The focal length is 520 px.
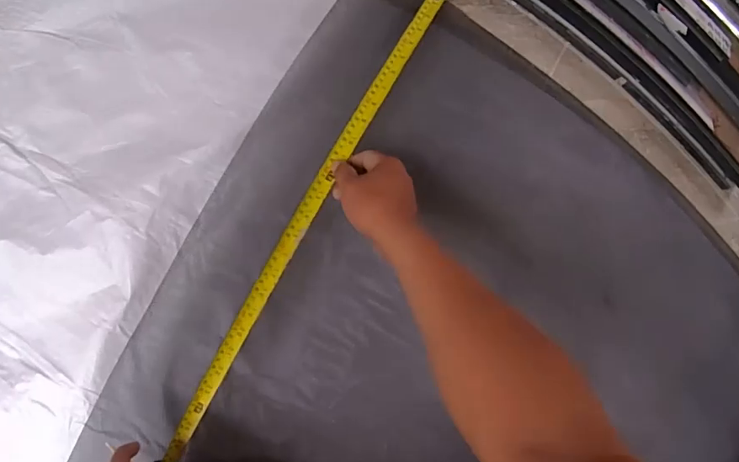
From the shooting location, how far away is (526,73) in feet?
2.277

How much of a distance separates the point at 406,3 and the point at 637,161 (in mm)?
410

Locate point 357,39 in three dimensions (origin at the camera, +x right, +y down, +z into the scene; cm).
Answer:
(-1.0, -25.3, 65.0)

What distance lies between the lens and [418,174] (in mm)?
658

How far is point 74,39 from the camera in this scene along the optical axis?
0.593 meters

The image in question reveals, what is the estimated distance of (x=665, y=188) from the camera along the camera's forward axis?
72.0cm

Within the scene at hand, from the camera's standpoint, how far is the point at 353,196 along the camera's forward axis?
51.5cm

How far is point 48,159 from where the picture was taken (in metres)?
0.582

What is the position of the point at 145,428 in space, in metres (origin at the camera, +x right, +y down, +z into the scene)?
(-0.287, 0.252, 0.585)

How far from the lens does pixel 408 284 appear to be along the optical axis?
1.483ft

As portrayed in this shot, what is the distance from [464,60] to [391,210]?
1.042 ft

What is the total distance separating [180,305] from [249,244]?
113mm

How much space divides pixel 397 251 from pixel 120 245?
0.333 metres

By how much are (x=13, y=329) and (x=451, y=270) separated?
55.1 cm

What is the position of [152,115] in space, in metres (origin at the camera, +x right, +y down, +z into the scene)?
(-0.268, -0.153, 0.602)

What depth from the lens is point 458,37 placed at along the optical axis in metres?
0.684

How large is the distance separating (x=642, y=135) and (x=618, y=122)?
4.9cm

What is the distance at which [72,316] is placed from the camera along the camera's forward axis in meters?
0.555
